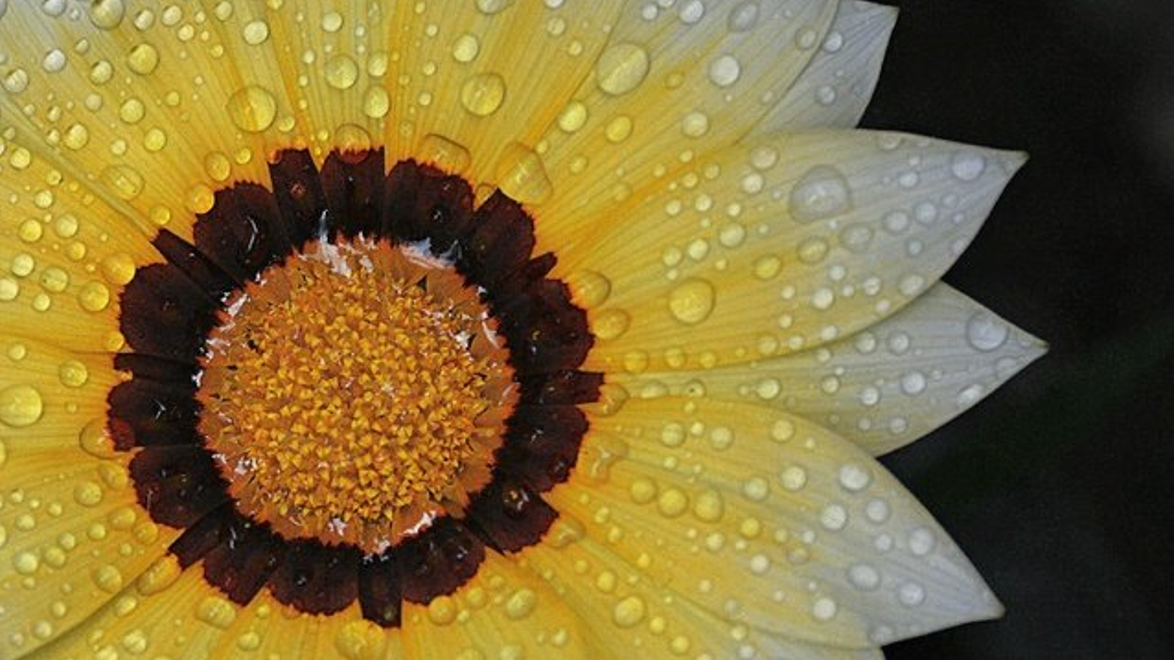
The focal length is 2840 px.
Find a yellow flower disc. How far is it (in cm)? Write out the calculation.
Location: (356, 396)
Opposite edges: (225, 475), (483, 311)
Apparent size = √((483 - 225)² + (475 - 311)²) = 306 px
Physical size ≈ 1.9 cm
Depth = focal length · physical size / apparent size = 2840 · 1.9 / 306 = 17.6 cm
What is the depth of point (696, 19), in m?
0.16
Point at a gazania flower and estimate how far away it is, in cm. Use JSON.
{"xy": [374, 374], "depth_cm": 17.9}
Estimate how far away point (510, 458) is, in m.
0.18
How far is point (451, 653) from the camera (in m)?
0.17
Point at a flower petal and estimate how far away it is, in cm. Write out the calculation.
Location: (760, 528)
Opposite edges: (575, 473), (998, 605)
Apparent size = √((998 - 575)² + (605 - 473)²) = 443 px
Physical size ≈ 2.5 cm
Depth = focal length · physical size / apparent size = 2840 · 2.5 / 443 = 16.0 cm
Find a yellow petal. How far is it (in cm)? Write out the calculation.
Location: (771, 245)
Opposite edges: (586, 295), (1018, 164)
Apparent size = √((1018 - 586)² + (295 - 164)²) = 451 px
Physical size ≈ 2.6 cm
Depth = focal length · physical size / apparent size = 2840 · 2.6 / 451 = 16.4 cm
